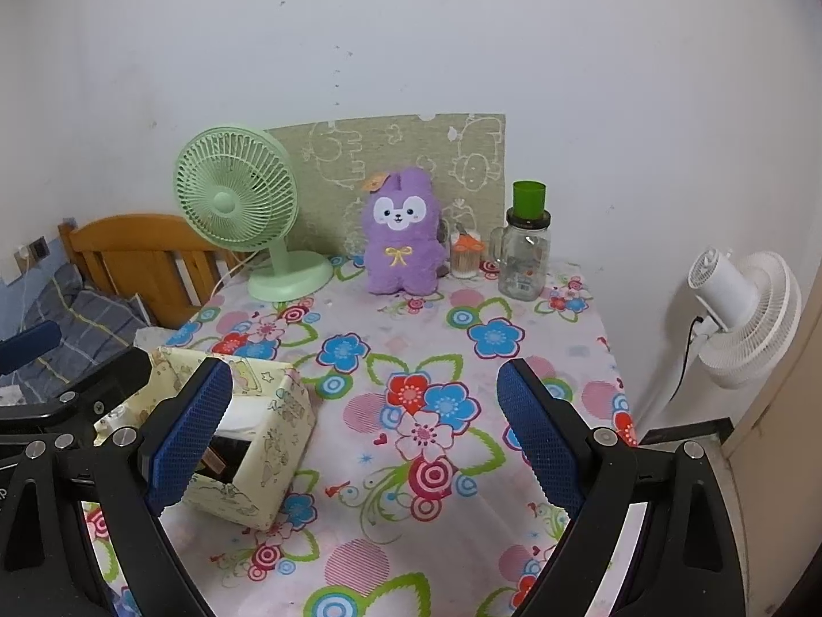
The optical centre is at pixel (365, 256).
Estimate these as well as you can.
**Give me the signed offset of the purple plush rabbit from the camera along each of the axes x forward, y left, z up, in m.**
0.579, -0.064, 0.014

